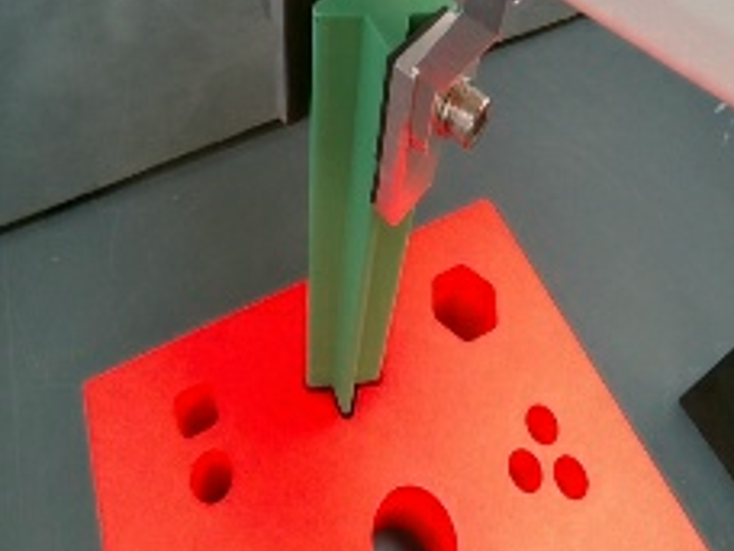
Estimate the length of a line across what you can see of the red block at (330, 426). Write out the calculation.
Physical size ≈ 24.5 cm
Endpoints: (91, 426), (629, 426)
Apparent size = 629 − 91 = 538 px
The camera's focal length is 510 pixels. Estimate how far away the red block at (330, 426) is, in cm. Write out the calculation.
Distance = focal length × physical size / apparent size = 510 × 24.5 / 538 = 23.2 cm
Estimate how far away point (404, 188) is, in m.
0.127
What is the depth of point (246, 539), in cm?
20.5
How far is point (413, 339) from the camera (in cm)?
25.0
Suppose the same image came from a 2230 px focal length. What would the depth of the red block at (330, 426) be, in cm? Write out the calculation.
Distance = focal length × physical size / apparent size = 2230 × 24.5 / 538 = 101.6 cm
